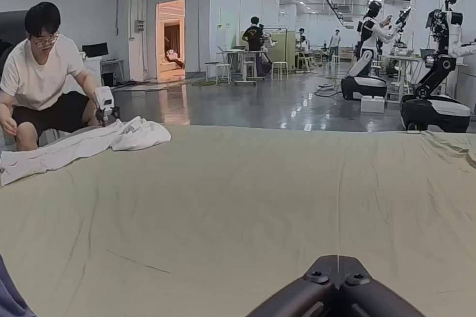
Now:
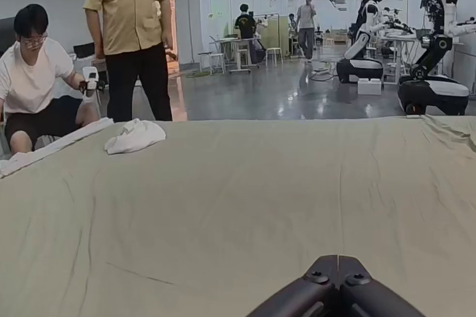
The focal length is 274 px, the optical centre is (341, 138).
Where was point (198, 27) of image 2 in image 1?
[206, 36]
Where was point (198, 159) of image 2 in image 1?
[201, 160]
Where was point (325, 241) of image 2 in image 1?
[323, 242]
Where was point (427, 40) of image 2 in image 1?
[431, 60]
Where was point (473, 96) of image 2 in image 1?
[475, 117]
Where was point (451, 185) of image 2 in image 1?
[447, 196]
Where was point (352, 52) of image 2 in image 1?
[357, 69]
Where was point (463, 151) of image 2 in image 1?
[461, 165]
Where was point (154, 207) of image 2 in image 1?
[156, 201]
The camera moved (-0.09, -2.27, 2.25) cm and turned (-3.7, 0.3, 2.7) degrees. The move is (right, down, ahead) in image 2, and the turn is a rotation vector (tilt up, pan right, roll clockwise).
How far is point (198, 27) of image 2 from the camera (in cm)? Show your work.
Same point in image 1: (206, 36)
Lens distortion: too large to triangulate
Depth ≈ 583.1 cm
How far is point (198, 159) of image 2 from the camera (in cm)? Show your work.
Same point in image 1: (201, 160)
Lens distortion: too large to triangulate
Depth ≈ 71.8 cm
